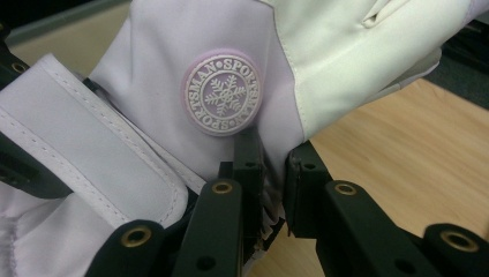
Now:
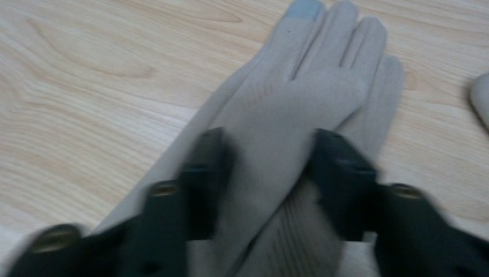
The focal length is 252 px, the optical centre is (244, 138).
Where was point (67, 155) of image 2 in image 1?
out of view
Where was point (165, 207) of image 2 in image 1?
on the gripper
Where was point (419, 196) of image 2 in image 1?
on the gripper
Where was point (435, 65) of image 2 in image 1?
out of view
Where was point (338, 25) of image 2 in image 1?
out of view
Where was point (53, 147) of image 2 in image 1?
out of view
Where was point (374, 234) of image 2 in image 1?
on the gripper
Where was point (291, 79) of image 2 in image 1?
out of view
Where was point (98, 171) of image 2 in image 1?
out of view
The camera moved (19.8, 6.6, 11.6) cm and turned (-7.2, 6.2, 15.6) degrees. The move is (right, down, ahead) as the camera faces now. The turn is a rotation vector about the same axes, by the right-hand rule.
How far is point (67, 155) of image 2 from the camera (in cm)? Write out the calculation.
Same point in image 1: out of view, so can't triangulate
Estimated depth ≈ 11.7 cm
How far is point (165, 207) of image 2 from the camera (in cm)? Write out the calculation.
Same point in image 1: it moves with the camera, so can't triangulate
Estimated depth ≈ 6.2 cm
